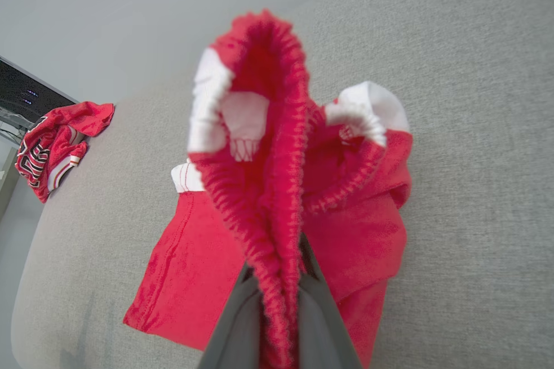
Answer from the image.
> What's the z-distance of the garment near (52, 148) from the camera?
47.0 cm
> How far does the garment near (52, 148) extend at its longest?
17.9 cm
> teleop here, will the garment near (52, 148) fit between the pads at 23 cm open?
yes
